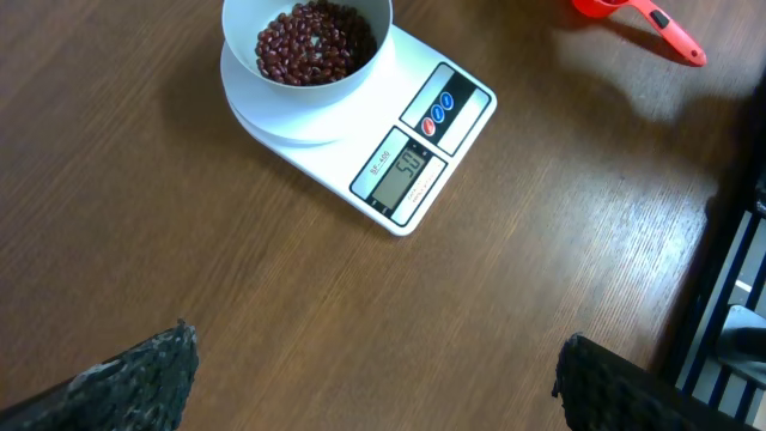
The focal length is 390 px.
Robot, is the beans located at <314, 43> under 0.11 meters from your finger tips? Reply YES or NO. NO
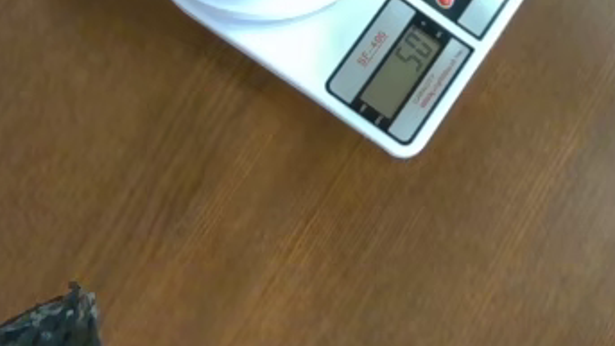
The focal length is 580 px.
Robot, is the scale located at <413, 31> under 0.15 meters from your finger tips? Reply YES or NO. NO
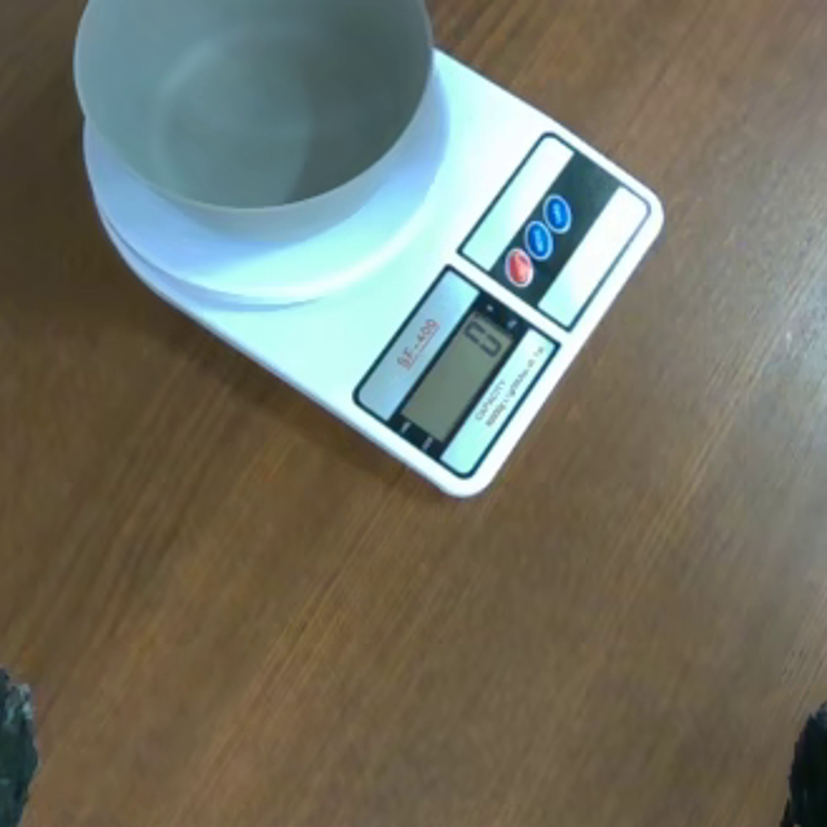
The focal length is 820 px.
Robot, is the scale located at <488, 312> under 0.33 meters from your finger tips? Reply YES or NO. YES
